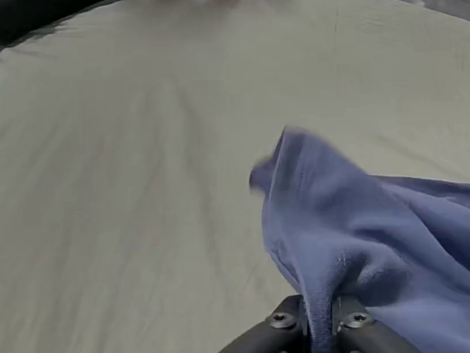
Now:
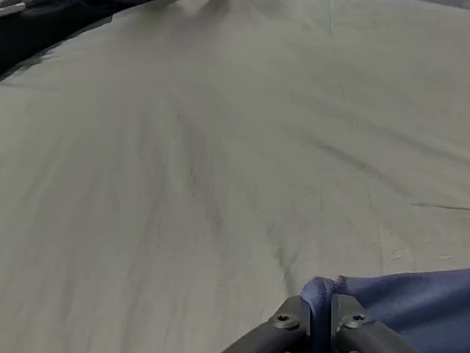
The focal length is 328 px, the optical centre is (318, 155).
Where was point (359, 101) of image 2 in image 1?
[354, 102]
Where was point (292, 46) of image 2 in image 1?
[297, 42]
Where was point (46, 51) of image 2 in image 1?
[59, 22]
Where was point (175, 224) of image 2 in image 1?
[169, 200]
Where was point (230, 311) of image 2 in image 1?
[210, 285]
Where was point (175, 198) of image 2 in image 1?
[170, 176]
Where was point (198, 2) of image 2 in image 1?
out of view
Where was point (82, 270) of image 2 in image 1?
[77, 235]
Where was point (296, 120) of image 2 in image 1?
[293, 114]
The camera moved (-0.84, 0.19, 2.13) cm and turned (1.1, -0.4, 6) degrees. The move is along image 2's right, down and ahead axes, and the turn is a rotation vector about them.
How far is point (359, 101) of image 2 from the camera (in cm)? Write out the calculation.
Same point in image 1: (354, 102)
Lens distortion: small
With the camera's turn undone = (354, 102) rotated by (-1.1, 0.4, -6) degrees = (351, 105)
Parallax in x = 351 − 359 = -8 px, too small to triangulate
Depth by eye ≈ 46.5 cm
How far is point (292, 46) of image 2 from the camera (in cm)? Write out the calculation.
Same point in image 1: (297, 42)
Lens distortion: too large to triangulate
Depth by eye ≈ 58.0 cm
